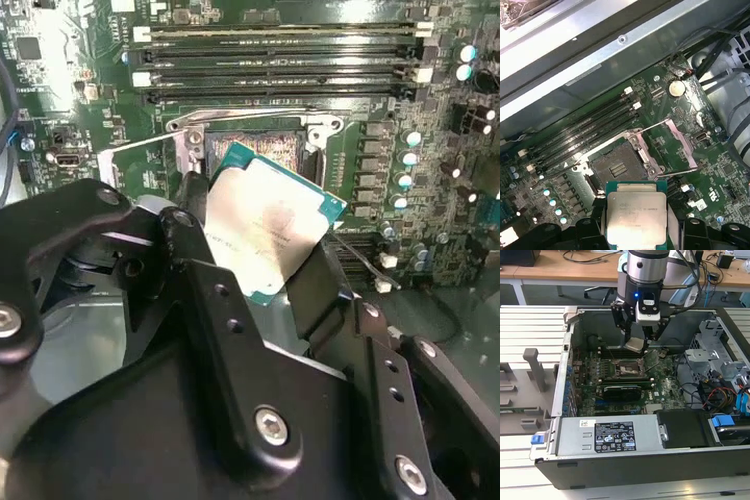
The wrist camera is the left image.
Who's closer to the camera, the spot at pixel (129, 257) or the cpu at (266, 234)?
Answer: the spot at pixel (129, 257)
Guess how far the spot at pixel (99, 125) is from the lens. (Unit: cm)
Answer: The depth is 23.6 cm.
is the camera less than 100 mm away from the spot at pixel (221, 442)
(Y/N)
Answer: Y
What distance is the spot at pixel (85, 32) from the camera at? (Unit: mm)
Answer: 212 mm from the camera.
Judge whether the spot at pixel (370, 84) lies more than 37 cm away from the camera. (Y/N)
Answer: N
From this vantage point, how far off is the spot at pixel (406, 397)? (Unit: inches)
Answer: 3.5 in from the camera.
